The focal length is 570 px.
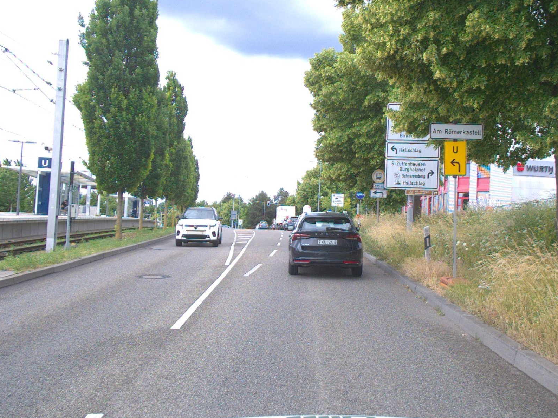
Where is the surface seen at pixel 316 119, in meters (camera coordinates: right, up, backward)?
(1.86, 4.21, -27.97)

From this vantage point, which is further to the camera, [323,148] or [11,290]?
[323,148]

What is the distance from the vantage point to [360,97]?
79.4ft

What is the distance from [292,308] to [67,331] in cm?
331

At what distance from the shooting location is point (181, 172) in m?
41.9

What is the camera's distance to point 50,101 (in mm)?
21715

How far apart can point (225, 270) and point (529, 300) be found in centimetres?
874

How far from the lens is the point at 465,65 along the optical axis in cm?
996

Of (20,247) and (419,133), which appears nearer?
(419,133)

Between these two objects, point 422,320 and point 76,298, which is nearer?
point 422,320

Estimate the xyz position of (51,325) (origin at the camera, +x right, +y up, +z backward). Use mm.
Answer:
(-2932, -1432, -7466)

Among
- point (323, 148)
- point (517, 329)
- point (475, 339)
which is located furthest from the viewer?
point (323, 148)

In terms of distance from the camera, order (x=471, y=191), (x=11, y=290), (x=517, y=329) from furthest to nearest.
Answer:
(x=471, y=191)
(x=11, y=290)
(x=517, y=329)

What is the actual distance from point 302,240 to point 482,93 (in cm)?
469

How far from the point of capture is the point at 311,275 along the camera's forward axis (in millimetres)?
13472

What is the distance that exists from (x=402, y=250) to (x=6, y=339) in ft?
33.1

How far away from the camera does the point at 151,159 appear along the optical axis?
2620 centimetres

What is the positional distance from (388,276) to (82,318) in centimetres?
779

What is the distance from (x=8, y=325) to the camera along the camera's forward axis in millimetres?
7478

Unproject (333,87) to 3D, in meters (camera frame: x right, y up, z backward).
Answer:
(2.37, 5.03, -24.59)

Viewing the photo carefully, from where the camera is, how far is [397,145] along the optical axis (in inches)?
845

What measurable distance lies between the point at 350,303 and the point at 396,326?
195 centimetres

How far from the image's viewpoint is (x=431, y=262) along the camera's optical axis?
12021 millimetres
